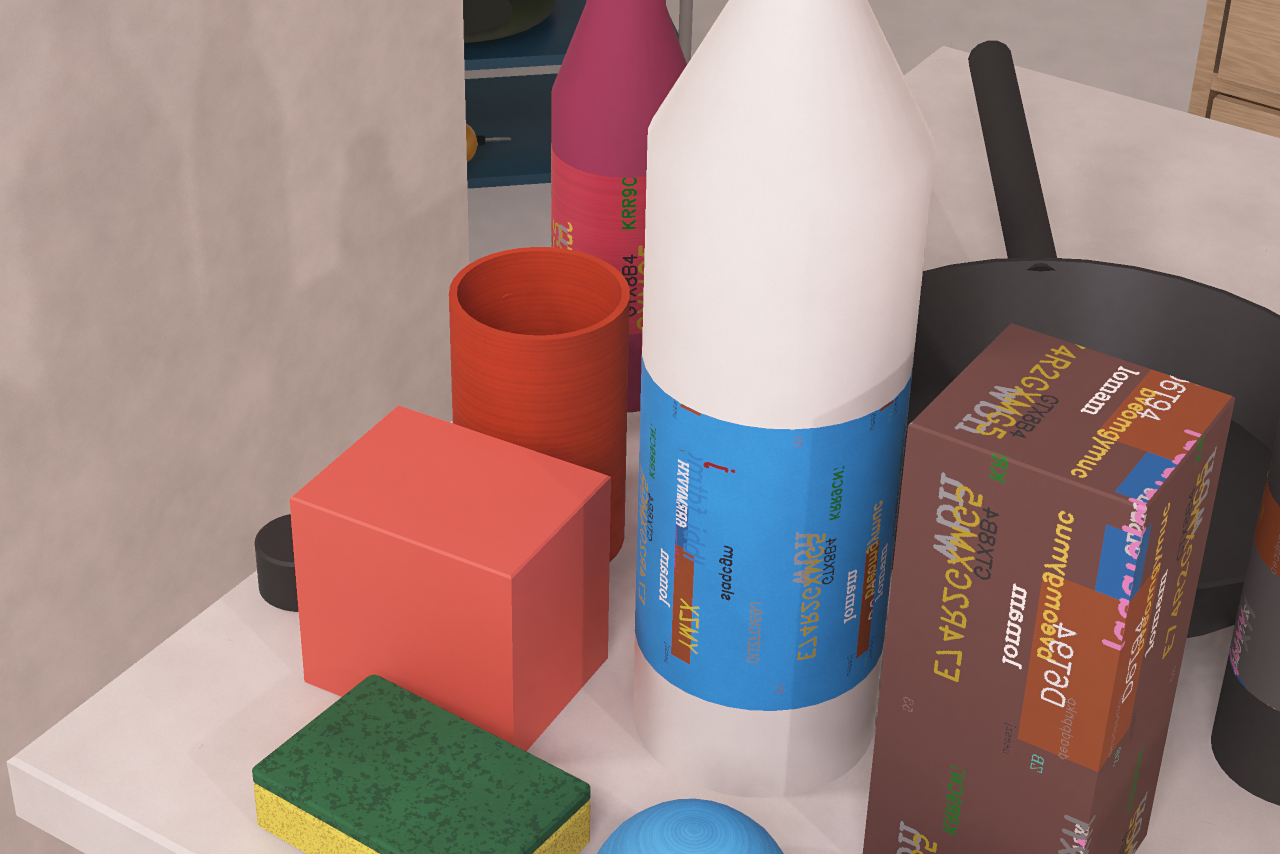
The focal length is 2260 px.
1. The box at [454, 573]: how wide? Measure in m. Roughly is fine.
0.12 meters
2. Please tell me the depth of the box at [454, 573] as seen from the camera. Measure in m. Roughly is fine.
0.76 meters
